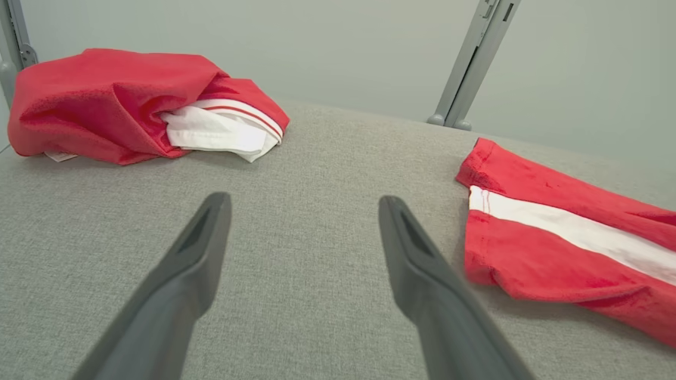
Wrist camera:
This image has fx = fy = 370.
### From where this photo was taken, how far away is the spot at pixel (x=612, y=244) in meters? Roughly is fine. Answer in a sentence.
The spot at pixel (x=612, y=244) lies at roughly 0.33 meters from the camera.

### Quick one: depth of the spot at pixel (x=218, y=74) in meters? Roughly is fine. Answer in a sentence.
The range from the camera to the spot at pixel (x=218, y=74) is 0.37 meters.

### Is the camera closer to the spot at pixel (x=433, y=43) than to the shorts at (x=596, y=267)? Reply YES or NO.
NO.

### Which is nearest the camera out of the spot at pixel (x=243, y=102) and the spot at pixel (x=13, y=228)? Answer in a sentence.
When the spot at pixel (x=243, y=102) and the spot at pixel (x=13, y=228) are compared by distance to the camera, the closer is the spot at pixel (x=13, y=228).

